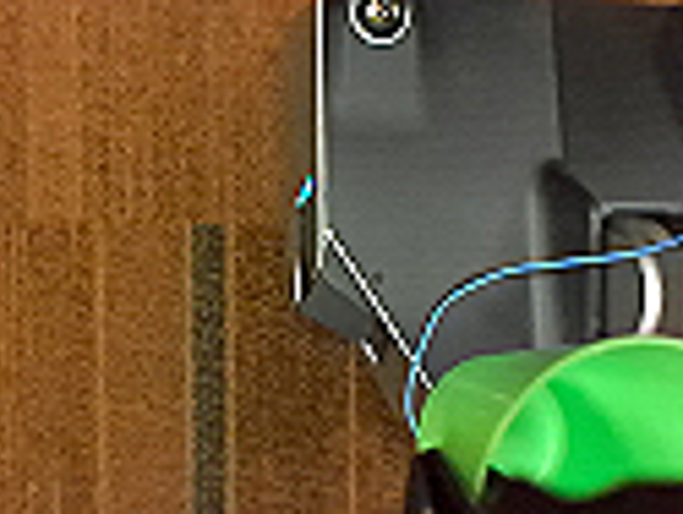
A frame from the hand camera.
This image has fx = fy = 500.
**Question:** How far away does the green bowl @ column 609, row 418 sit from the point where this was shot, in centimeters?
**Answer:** 17.1 centimeters

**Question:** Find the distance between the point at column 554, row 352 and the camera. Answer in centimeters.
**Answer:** 14.9 centimeters

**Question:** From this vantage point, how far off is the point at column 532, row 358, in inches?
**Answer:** 6.1 inches

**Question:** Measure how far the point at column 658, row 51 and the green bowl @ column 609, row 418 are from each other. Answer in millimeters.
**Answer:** 489 millimeters

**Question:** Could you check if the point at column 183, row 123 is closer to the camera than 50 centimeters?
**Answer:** No

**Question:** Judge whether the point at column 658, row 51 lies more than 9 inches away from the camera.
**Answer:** Yes

